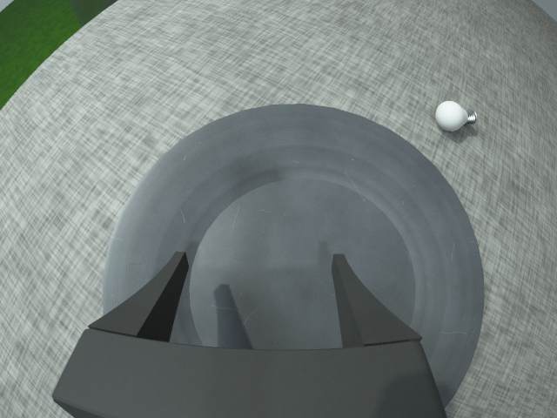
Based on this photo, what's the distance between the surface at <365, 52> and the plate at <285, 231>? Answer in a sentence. It's about 20.2 cm.
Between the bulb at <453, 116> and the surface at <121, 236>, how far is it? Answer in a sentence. That's roughly 26.7 cm.
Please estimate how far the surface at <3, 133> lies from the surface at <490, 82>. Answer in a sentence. That's roughly 56.2 cm.
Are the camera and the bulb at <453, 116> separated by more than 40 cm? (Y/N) N.
